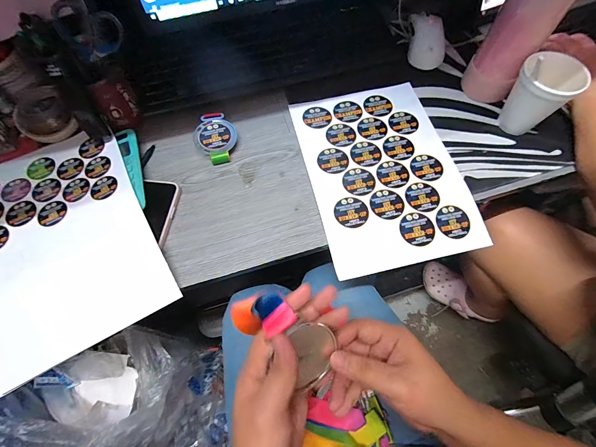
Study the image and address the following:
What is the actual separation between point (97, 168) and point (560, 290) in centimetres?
77.5

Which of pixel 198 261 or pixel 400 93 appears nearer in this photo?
pixel 198 261

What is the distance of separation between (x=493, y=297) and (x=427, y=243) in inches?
15.84

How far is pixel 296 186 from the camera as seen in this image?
43.8cm

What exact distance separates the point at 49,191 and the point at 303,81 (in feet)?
1.376

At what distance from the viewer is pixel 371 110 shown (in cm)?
49.5

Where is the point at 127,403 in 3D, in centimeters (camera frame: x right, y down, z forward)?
(-34.4, 36.4, 61.4)

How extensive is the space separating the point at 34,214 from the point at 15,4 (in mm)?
271

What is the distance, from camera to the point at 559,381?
2.085 ft

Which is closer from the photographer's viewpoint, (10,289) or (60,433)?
(10,289)

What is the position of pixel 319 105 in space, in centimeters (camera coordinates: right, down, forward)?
(3.6, -19.6, 50.4)

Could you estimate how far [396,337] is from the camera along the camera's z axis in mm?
265

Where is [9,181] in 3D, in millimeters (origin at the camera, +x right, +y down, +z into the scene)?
(-407, -60, 429)

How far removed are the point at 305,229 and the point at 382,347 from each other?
18.5 cm

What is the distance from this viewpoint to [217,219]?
425 millimetres

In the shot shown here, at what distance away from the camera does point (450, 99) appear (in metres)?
0.503

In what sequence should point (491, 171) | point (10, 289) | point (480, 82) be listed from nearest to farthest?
point (10, 289) < point (491, 171) < point (480, 82)

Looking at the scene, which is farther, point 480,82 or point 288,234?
point 480,82

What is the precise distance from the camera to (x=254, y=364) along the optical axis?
0.232m

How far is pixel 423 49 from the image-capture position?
522 mm

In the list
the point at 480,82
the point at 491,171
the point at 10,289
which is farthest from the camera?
the point at 480,82

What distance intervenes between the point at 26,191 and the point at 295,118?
0.398 metres

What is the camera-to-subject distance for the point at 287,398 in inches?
8.33
